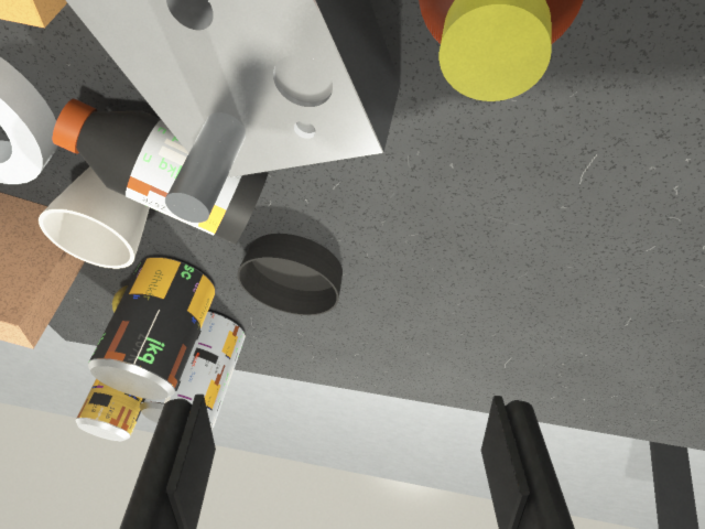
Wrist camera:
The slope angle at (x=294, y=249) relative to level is 85 deg.
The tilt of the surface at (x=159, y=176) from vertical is 50 deg.
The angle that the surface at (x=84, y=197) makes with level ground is 81 deg.
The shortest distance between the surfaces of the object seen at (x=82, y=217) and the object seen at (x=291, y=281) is 3.0 inches.
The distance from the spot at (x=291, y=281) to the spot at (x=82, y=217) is 6.8 inches.
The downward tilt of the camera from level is 34 deg.
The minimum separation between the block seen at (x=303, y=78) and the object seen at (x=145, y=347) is 7.7 inches.
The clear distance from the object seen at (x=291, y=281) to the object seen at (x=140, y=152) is 1.5 inches.
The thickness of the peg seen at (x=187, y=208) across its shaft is 0.8 inches.
